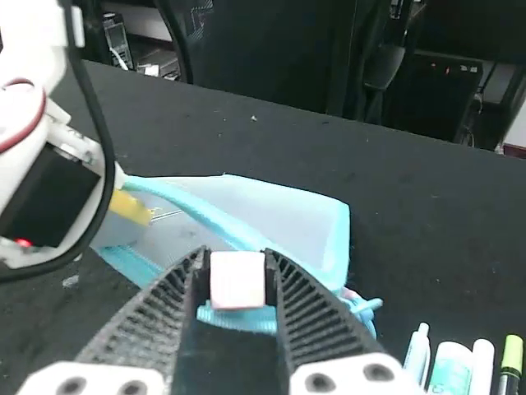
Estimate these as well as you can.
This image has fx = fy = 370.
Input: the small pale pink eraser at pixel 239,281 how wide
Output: 1.8 cm.
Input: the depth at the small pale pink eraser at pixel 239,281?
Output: 12.5 cm.
